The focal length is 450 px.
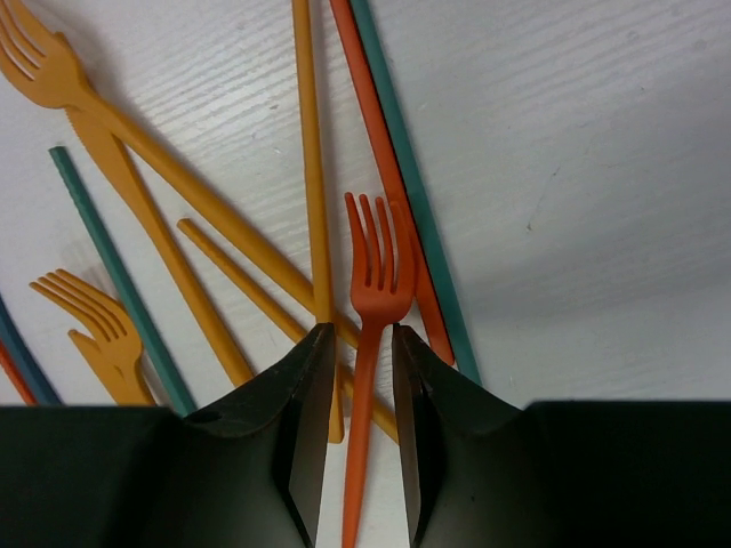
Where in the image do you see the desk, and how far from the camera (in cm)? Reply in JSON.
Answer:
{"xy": [594, 171], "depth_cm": 13.2}

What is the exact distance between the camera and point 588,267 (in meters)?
0.141

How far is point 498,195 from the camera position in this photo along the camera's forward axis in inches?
5.51

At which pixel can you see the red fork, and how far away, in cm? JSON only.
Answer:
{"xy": [376, 257], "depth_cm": 14.8}

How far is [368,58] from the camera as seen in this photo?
133 mm

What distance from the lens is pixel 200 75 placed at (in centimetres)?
14.6

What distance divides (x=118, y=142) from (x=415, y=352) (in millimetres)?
128

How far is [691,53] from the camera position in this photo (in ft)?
0.389

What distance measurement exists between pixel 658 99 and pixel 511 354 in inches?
3.48

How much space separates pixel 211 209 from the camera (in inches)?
6.16

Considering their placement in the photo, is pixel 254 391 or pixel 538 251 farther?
pixel 538 251

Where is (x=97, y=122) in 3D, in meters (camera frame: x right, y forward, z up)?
(-0.093, 0.156, 0.052)

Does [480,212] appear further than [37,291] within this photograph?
No

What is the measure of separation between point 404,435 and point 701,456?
85mm

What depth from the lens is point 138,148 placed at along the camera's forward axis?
0.154m

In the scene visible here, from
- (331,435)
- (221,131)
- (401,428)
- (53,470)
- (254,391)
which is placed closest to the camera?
(53,470)

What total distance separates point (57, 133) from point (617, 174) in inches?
7.51

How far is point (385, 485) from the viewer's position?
184 millimetres

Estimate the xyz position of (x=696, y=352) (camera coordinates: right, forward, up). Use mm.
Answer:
(107, 143, -26)
